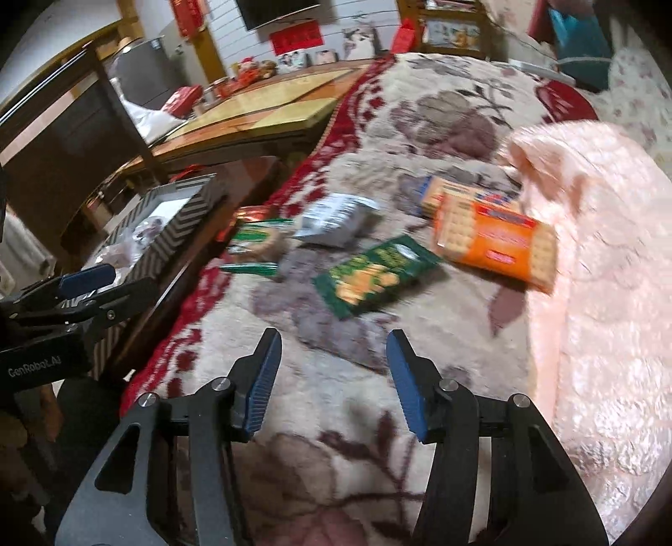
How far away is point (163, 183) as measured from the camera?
0.524m

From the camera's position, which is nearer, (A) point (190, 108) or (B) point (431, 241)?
(B) point (431, 241)

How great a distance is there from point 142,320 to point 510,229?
0.380 metres

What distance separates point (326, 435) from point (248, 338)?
101 mm

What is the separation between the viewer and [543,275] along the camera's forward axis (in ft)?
0.518

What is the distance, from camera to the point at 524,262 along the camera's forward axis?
0.167 metres

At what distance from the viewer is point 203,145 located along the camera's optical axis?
63.5cm

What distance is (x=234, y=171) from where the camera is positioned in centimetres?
39.7

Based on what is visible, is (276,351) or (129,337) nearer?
(276,351)

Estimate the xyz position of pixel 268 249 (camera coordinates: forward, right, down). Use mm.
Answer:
(234, -60, -23)

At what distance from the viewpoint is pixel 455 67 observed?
1.095ft

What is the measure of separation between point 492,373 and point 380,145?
359mm

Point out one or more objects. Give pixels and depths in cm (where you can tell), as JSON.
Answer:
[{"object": "orange cracker pack", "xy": [495, 243], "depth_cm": 18.0}, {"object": "striped box", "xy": [180, 222], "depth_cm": 28.8}, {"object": "pink quilt", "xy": [597, 273]}, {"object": "round biscuit pack", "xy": [256, 240], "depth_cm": 23.9}, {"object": "silver pouch", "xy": [336, 218], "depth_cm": 22.6}, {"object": "green cracker bag", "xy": [374, 274], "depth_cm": 19.5}]

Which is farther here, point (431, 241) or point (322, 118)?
point (322, 118)

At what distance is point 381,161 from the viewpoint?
31.7cm

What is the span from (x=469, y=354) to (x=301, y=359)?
12.1cm

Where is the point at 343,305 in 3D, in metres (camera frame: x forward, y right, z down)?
(0.185, 0.007, 0.022)

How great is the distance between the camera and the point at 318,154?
0.401 meters
